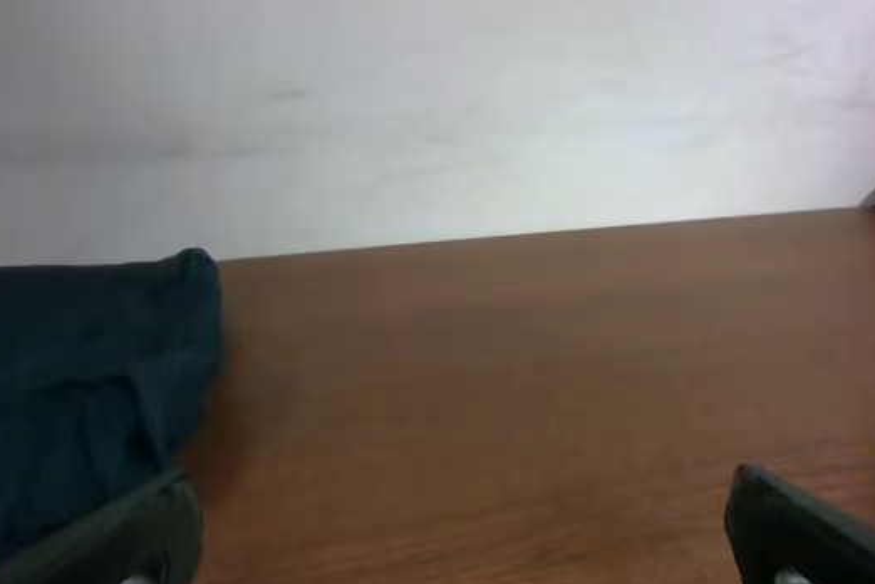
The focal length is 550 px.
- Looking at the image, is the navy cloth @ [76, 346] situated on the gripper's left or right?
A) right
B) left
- B
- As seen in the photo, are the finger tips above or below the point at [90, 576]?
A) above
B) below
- A
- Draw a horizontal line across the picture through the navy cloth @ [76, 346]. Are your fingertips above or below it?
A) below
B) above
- A
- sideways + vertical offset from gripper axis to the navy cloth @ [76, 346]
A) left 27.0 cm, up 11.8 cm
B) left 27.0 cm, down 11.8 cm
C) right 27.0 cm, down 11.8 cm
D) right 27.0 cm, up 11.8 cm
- B
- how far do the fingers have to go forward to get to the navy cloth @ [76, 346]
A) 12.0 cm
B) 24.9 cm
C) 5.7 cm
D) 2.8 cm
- B
